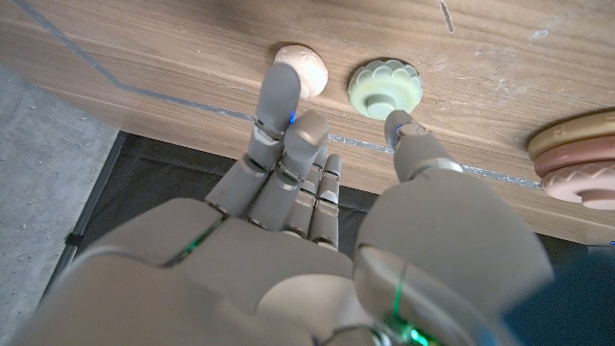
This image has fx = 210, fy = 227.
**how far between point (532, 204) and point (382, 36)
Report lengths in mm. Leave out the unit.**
440

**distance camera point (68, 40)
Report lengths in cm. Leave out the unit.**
24.7

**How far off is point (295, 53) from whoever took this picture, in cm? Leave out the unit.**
17.5

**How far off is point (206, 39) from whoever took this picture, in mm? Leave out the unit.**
196

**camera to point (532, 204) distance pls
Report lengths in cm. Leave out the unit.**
38.7

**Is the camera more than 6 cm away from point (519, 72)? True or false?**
True

